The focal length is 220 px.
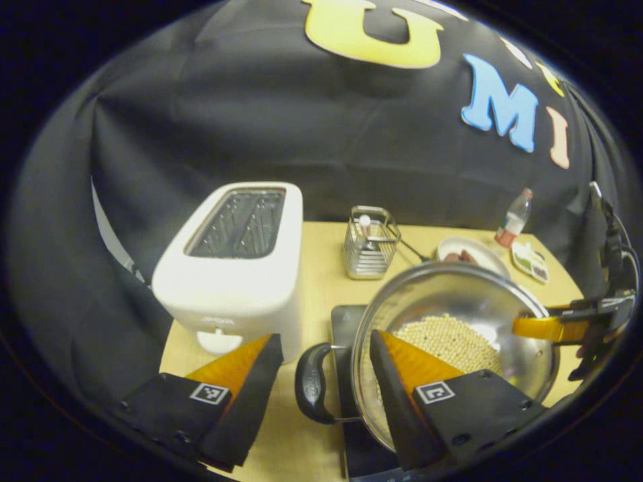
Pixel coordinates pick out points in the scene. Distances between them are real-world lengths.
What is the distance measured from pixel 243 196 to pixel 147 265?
1.926 feet

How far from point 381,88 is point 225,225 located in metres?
0.416

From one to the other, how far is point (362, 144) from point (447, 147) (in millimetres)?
224

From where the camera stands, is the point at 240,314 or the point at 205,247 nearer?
the point at 240,314

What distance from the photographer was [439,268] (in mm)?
220

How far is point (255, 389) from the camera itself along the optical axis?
0.252ft

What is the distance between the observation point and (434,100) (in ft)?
1.087

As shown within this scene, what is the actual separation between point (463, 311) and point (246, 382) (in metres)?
0.260

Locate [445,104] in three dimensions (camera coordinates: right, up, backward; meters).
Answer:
(0.289, 0.365, -0.335)

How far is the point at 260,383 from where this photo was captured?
0.085 meters

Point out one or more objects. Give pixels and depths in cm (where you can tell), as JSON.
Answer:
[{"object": "black loop handle", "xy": [311, 383]}, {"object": "pot", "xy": [456, 335]}, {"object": "toaster", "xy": [236, 267], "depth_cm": 15.9}]

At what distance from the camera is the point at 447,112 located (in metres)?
0.349

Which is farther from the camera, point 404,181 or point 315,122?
point 404,181

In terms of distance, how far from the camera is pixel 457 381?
2.35 inches

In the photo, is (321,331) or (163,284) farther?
(321,331)

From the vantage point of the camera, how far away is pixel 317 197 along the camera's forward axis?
1.570ft

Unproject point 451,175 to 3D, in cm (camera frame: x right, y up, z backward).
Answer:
(33.5, 19.2, -45.4)

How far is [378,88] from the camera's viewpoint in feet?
1.036
